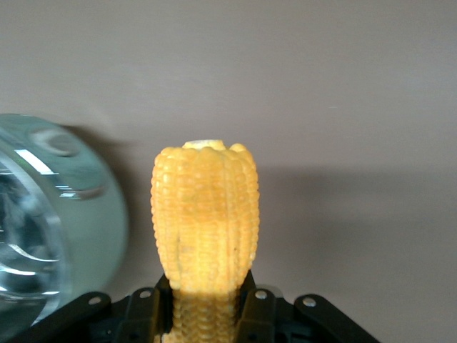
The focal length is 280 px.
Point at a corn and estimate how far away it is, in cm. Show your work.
Position in the image: (205, 187)
Edges: (156, 241), (256, 241)
Size in the image = 256 - 156 = 100 px
Physical size ≈ 4.5 cm
Depth = focal length · physical size / size in the image = 280 · 4.5 / 100 = 12.6 cm
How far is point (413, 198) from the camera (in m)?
0.338
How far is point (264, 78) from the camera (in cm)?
32.6
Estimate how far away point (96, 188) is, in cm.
28.7
